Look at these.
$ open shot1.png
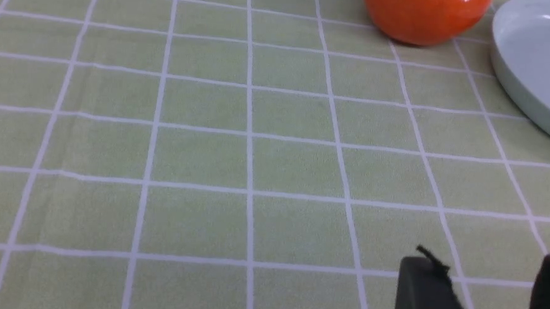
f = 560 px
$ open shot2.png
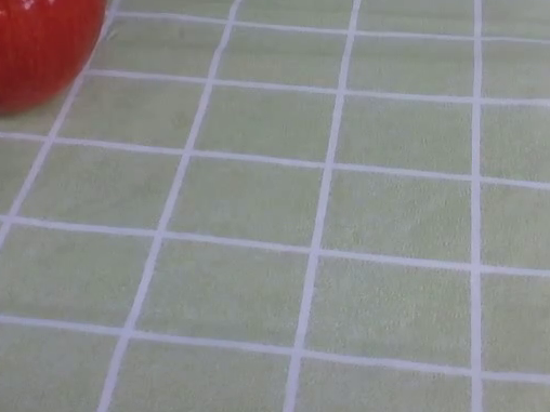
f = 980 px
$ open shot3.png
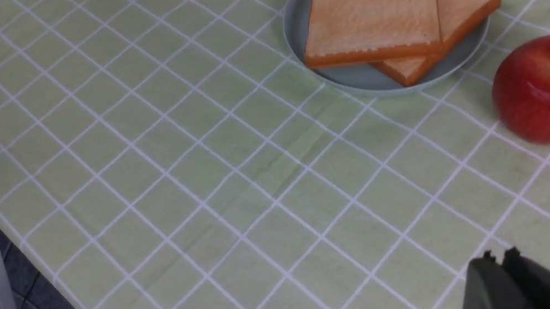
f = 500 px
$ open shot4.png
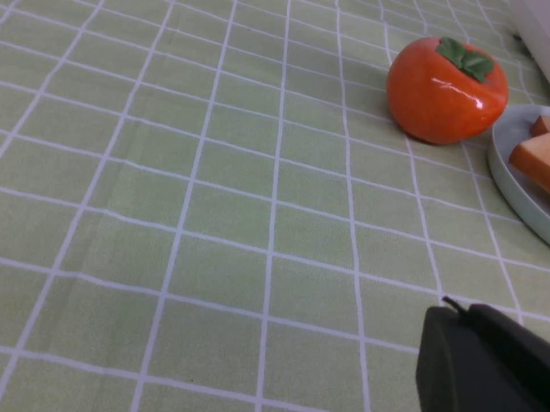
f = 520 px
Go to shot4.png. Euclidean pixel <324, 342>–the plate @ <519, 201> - 18.3 cm
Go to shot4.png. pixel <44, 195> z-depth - 24.0 cm
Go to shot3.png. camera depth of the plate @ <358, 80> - 45.1 cm
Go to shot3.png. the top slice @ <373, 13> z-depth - 43.7 cm
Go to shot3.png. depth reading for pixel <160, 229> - 41.4 cm
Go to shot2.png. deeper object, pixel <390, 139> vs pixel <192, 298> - pixel <390, 139>
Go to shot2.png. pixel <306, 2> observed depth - 39.1 cm
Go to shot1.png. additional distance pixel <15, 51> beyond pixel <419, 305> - 19.6 cm
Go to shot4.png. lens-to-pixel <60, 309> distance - 20.3 cm
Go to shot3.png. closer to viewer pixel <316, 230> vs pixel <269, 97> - pixel <316, 230>
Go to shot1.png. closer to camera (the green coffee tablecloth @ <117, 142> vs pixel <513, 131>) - the green coffee tablecloth @ <117, 142>
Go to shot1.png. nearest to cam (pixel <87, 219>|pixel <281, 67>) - pixel <87, 219>
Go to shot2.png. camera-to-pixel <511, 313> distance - 27.7 cm
